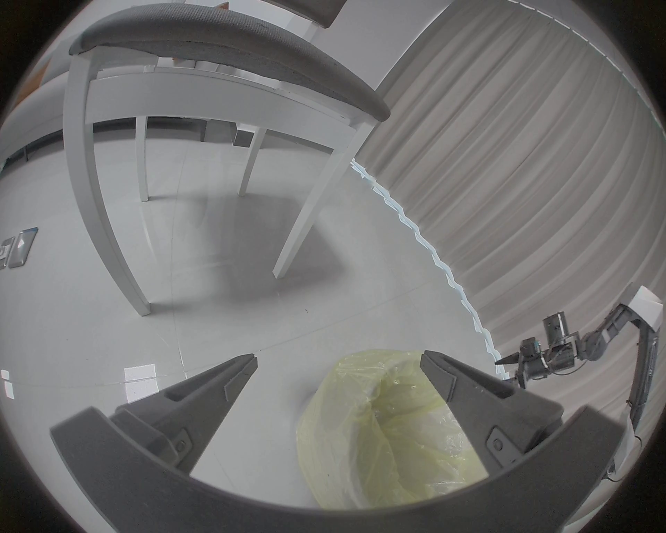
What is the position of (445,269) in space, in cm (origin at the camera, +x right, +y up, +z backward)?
(84.7, -1.3, -122.9)

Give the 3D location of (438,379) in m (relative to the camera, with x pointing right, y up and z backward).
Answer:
(0.049, -0.052, -0.069)

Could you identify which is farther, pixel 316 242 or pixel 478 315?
pixel 478 315

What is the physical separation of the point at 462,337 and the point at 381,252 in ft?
2.180

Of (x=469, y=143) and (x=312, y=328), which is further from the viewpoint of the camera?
(x=469, y=143)

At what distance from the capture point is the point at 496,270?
3.132 feet

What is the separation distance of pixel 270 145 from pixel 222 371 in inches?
52.57

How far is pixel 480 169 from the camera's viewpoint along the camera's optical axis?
0.931 m

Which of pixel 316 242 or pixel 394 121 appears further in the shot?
pixel 394 121

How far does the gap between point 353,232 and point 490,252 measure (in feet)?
3.165

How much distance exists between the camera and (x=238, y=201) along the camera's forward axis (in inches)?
22.48

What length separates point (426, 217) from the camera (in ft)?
4.338

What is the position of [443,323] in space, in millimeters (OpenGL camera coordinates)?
(550, -279, -790)

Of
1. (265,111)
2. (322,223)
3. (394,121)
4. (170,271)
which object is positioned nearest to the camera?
(265,111)

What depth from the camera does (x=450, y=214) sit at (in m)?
1.138

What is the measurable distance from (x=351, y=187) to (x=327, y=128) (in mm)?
1103

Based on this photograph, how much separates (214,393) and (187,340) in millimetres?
341

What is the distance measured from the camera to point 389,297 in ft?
2.239

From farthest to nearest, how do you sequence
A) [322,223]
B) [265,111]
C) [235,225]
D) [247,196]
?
[322,223]
[247,196]
[235,225]
[265,111]

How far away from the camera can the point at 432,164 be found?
3.949ft

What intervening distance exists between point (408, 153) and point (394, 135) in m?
0.238

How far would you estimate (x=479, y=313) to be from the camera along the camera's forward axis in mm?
1053

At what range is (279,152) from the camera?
1.005 m
